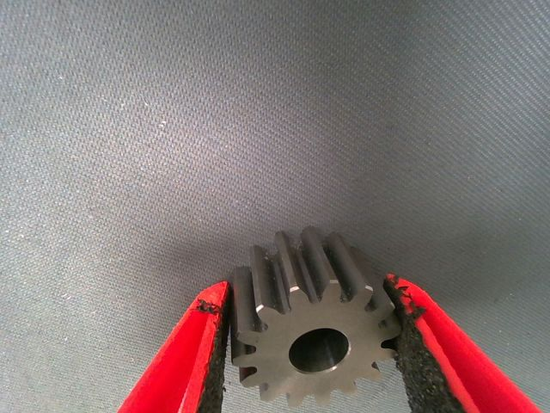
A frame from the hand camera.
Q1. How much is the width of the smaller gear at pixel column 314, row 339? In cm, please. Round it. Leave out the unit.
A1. 4

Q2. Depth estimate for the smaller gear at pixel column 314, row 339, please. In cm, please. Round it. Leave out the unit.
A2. 9

